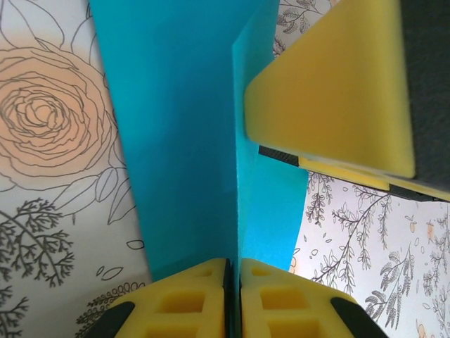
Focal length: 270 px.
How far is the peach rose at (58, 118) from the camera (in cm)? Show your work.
Actual size ≈ 4.2 cm
Edge pixels: (58, 48), (58, 186)
Size in pixels = 186 - 48 = 138 px
Distance = focal length · actual size / size in pixels = 270 · 4.2 / 138 = 8.2 cm
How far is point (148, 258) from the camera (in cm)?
8.6
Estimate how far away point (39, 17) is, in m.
0.081
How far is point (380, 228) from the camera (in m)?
0.185
